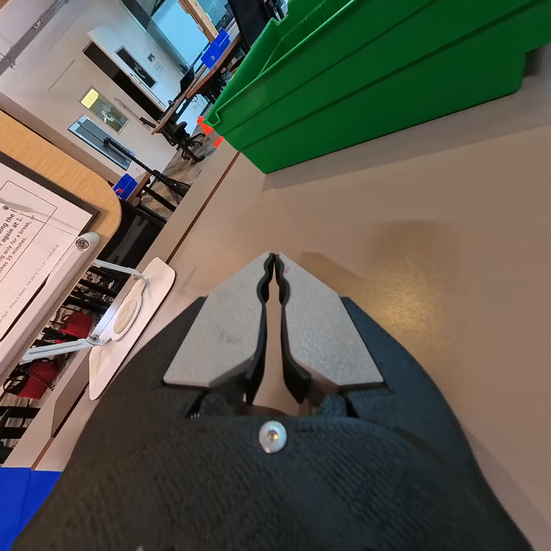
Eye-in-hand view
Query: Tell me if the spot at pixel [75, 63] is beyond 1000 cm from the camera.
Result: No.
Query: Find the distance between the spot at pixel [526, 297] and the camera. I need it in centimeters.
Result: 10.7 cm.
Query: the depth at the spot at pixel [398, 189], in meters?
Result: 0.182 m.
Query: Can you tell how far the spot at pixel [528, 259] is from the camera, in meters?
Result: 0.113 m.
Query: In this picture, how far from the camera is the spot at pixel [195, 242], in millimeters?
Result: 392 mm.
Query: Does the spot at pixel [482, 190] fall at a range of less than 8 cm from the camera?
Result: No.
